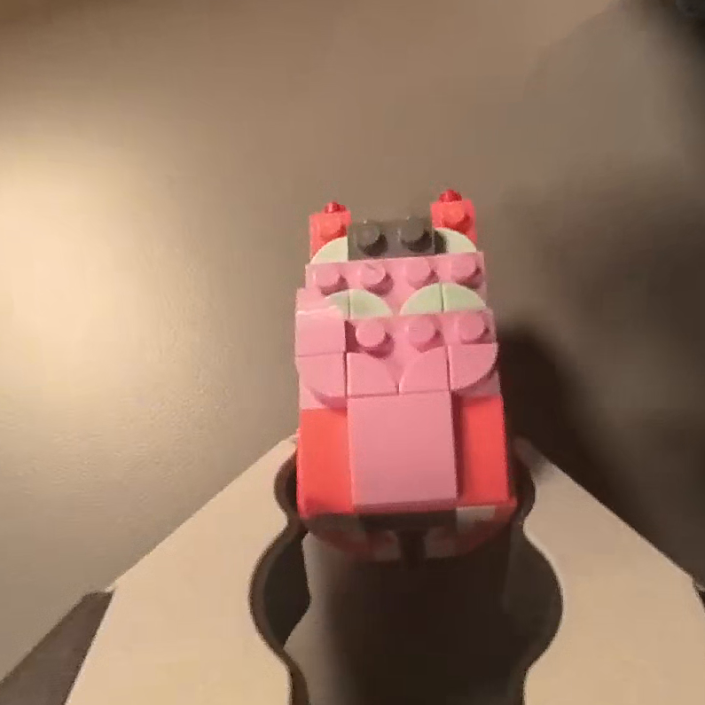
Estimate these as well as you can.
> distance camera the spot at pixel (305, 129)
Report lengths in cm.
20.5 cm
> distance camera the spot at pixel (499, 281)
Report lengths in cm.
17.5 cm
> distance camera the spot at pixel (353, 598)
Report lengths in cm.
14.1 cm
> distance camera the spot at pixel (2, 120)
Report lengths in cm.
21.8 cm
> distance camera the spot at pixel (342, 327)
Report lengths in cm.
12.1 cm
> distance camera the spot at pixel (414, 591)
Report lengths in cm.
14.0 cm
